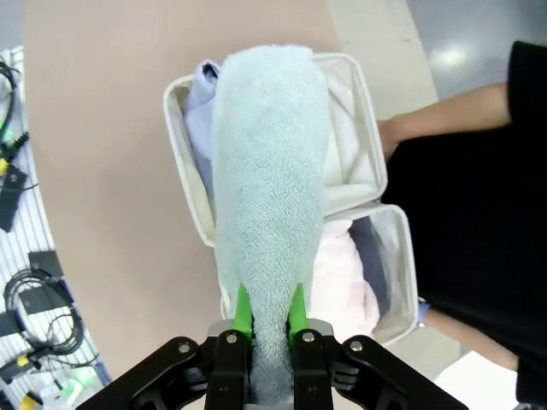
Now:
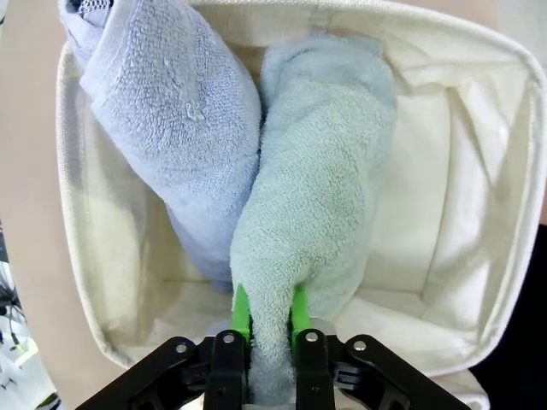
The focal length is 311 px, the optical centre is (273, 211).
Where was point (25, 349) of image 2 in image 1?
[70, 391]
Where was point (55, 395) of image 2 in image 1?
out of view
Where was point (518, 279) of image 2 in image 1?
[379, 147]
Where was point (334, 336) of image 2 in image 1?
on the gripper
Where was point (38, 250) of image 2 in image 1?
[97, 256]
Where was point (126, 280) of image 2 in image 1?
[205, 204]
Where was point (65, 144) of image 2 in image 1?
[175, 136]
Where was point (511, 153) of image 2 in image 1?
[355, 99]
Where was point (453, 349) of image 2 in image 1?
[366, 190]
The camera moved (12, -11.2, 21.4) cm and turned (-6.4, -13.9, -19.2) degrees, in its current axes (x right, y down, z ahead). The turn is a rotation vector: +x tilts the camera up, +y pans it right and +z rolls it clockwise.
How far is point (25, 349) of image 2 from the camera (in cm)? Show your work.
Same point in image 1: (70, 391)
Lens distortion: too large to triangulate
Depth by eye ≈ 49.9 cm
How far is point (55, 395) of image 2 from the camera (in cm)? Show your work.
Same point in image 1: out of view, so can't triangulate
Depth by eye ≈ 53.1 cm
